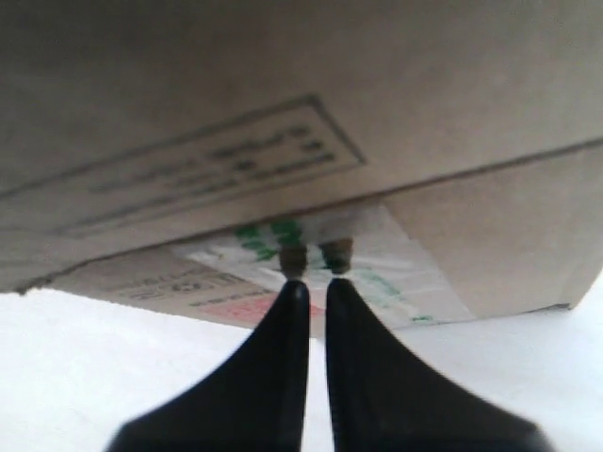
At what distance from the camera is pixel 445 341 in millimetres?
236

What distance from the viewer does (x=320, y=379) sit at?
26.1cm

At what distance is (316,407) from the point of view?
25.8cm

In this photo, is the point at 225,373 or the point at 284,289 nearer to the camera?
the point at 225,373

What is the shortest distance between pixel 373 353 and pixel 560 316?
0.181 metres

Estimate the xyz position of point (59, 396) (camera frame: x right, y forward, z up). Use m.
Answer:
(-0.168, 0.328, -0.133)

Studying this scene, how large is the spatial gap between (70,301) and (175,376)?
0.118 m

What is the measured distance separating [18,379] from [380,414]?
1.245ft

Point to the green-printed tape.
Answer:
(375, 277)

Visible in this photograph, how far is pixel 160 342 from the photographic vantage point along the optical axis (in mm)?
308

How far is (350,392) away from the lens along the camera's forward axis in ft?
0.234

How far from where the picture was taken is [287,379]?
0.237ft

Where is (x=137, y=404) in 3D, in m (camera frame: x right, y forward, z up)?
(-0.105, 0.300, -0.126)

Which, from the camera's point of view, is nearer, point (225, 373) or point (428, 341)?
point (225, 373)

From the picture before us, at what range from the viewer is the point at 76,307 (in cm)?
35.0

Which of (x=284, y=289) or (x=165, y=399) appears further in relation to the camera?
(x=165, y=399)

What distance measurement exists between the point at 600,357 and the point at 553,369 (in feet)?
0.067

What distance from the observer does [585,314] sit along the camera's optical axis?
217 mm
